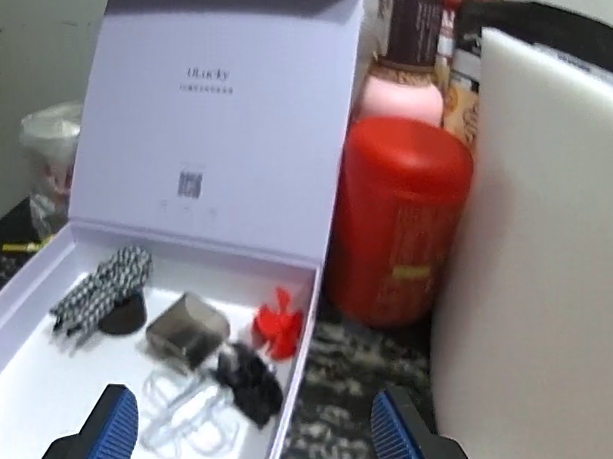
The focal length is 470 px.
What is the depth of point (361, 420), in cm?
30.8
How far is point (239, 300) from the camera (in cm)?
38.7
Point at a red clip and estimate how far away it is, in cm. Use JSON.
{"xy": [277, 332], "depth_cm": 33.8}
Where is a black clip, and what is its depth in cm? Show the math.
Position in the image: (250, 385)
Endpoints: (232, 397), (268, 364)
Span in pixels = √((268 − 232)² + (397 − 364)²) = 49 px
Actual span ≈ 3.3 cm
Distance from the camera = focal length × actual span / span in pixels = 470 × 3.3 / 49 = 31.7 cm
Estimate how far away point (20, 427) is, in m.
0.284
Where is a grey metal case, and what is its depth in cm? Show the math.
Position in the image: (186, 332)
Endpoints: (161, 360), (214, 307)
Span in pixels = √((214 − 161)² + (360 − 307)²) = 75 px
Actual span ≈ 5.5 cm
Distance from the camera = focal length × actual span / span in pixels = 470 × 5.5 / 75 = 34.5 cm
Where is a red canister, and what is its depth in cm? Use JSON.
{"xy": [397, 215], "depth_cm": 31.0}
